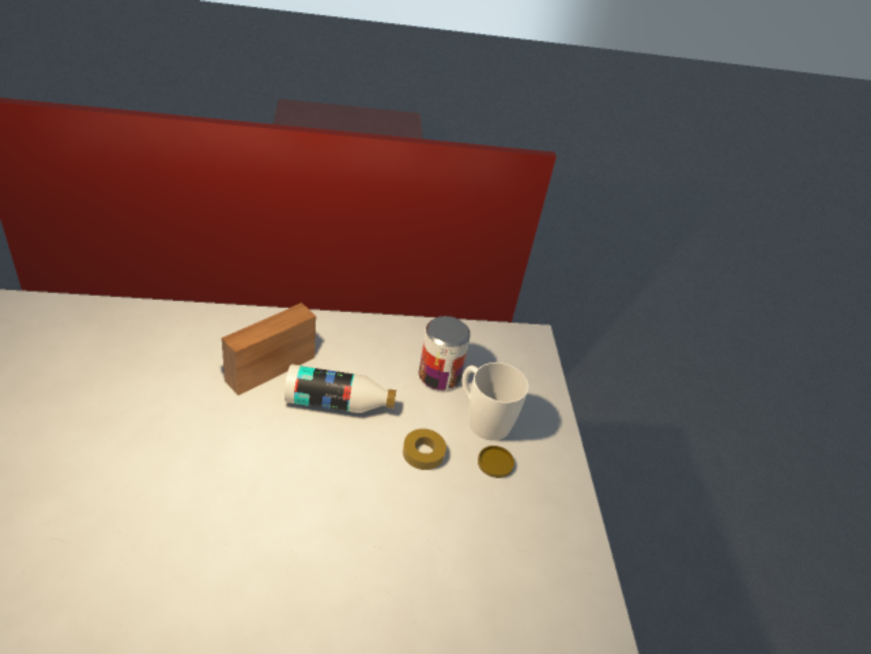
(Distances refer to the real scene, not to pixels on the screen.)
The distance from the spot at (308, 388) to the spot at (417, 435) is 18cm.
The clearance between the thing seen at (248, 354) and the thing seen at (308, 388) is 3cm.
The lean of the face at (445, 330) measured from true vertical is 90°.
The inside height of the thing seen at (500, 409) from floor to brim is 9cm.
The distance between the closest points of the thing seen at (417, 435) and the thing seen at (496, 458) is 5cm.
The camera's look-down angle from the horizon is 41°.
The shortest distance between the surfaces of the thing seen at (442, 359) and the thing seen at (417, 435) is 10cm.
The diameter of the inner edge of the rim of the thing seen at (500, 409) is 8cm.
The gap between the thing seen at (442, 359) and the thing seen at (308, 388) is 7cm.
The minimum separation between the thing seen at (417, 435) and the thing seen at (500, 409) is 6cm.
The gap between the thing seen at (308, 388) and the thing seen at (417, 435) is 5cm.
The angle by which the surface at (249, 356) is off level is 90°.
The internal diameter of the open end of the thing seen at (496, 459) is 5cm.
